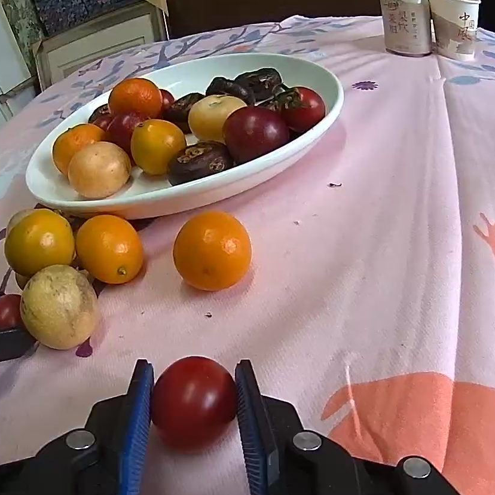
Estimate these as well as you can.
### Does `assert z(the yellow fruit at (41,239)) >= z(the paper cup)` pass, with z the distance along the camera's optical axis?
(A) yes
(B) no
(B) no

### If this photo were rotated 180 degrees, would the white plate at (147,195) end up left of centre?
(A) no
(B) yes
(A) no

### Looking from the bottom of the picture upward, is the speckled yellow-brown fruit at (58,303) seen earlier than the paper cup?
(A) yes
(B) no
(A) yes

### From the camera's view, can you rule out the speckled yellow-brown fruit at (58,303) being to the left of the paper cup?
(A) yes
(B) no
(B) no

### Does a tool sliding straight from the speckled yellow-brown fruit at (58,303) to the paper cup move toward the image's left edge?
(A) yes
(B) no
(B) no

